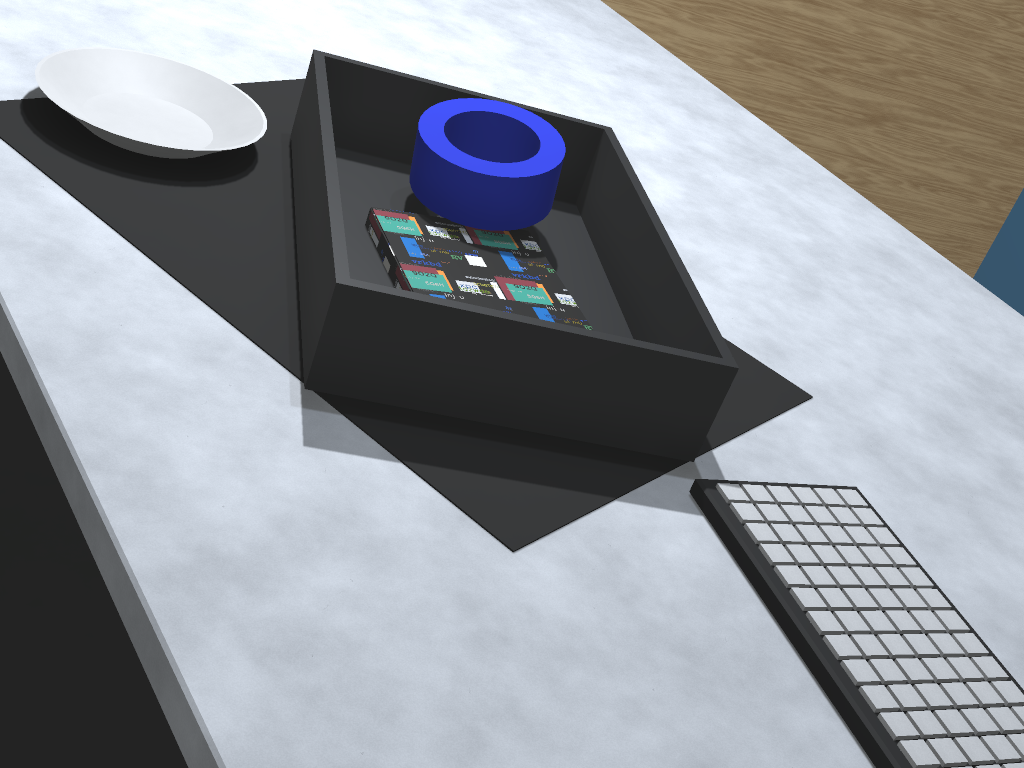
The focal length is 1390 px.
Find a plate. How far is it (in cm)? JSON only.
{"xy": [150, 102], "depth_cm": 109.4}
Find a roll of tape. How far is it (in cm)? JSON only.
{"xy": [483, 182], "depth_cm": 102.8}
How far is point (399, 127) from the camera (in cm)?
114.4
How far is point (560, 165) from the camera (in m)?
1.061
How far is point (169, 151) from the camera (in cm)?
100.4
